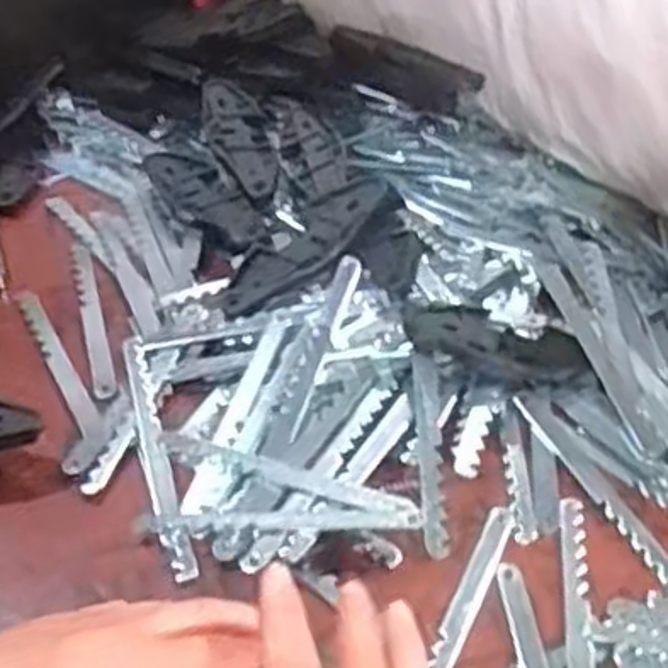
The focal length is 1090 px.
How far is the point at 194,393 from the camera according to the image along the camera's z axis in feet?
2.05

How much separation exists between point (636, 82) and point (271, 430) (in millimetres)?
300

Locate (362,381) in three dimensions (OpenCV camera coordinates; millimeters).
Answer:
(17, 27, 615)

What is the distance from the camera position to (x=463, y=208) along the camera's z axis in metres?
0.73

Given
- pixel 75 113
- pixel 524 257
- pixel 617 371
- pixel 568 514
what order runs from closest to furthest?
pixel 568 514, pixel 617 371, pixel 524 257, pixel 75 113

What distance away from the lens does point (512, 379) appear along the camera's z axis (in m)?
0.62

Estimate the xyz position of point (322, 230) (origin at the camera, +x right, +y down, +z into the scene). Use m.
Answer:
(-0.007, -0.064, 0.678)

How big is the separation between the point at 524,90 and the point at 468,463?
11.79 inches

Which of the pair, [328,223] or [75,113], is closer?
[328,223]

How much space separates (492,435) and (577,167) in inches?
9.71

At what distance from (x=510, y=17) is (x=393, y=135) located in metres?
0.12

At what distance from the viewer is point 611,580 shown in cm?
53.2

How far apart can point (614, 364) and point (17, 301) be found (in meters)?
0.37

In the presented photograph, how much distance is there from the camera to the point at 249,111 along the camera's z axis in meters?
0.78

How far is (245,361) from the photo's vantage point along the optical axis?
2.076 feet

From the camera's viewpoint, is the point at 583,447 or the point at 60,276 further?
the point at 60,276

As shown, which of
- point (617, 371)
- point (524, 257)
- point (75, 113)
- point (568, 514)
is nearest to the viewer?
point (568, 514)

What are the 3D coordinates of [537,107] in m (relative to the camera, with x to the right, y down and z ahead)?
(0.142, -0.157, 0.750)

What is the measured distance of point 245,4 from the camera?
2.782ft

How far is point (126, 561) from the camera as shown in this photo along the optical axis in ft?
1.79

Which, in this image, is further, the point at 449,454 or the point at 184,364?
the point at 184,364

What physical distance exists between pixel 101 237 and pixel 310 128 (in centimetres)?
16.3

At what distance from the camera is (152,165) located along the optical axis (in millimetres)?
780
